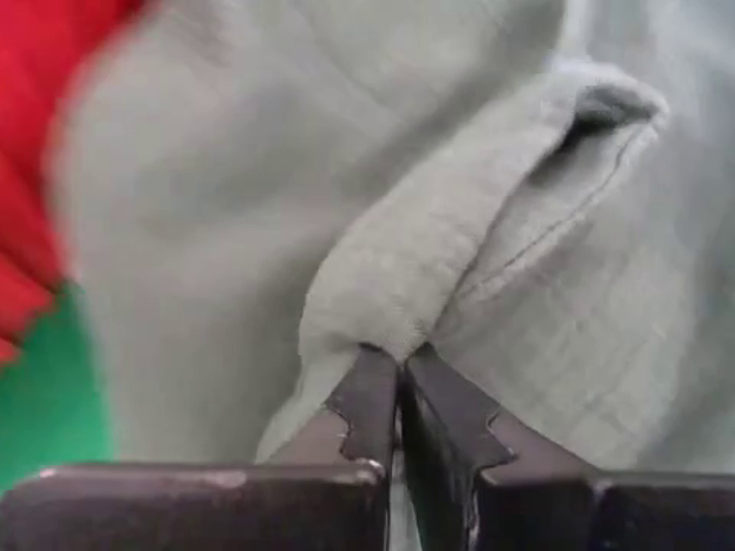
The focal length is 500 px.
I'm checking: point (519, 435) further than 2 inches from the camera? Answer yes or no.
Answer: yes
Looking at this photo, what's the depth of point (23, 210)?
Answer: 22.4 centimetres
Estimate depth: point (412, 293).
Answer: 10.3 centimetres
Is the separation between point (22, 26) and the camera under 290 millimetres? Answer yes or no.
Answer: yes
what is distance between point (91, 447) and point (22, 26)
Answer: 18.6 centimetres
